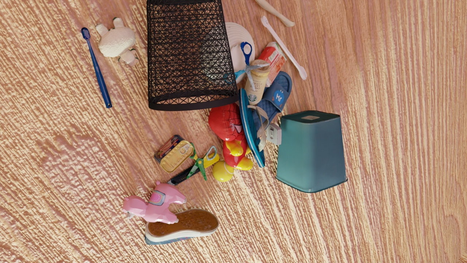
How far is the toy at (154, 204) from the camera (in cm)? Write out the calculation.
Opposite edges: (123, 202), (186, 202)
Physical size across the line of sight ≈ 17.4 cm
Size in the image = 186 - 123 = 63 px
Focal length ≈ 330 px
Depth = focal length * physical size / size in the image = 330 * 17.4 / 63 = 91.1 cm
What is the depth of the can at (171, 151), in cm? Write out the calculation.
Opposite edges: (161, 167), (189, 142)
Physical size across the line of sight ≈ 10.4 cm
Size in the image = sqrt((189 - 161)^2 + (167 - 142)^2) = 38 px
Depth = focal length * physical size / size in the image = 330 * 10.4 / 38 = 90.3 cm
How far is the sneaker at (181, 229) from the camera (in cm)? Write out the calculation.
Opposite edges: (144, 234), (217, 219)
Physical size across the line of sight ≈ 22.5 cm
Size in the image = sqrt((217 - 144)^2 + (234 - 219)^2) = 75 px
Depth = focal length * physical size / size in the image = 330 * 22.5 / 75 = 99.0 cm
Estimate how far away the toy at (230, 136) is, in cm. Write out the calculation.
Opposite edges: (224, 105), (242, 170)
Physical size across the line of sight ≈ 19.2 cm
Size in the image = sqrt((242 - 224)^2 + (170 - 105)^2) = 67 px
Depth = focal length * physical size / size in the image = 330 * 19.2 / 67 = 94.6 cm
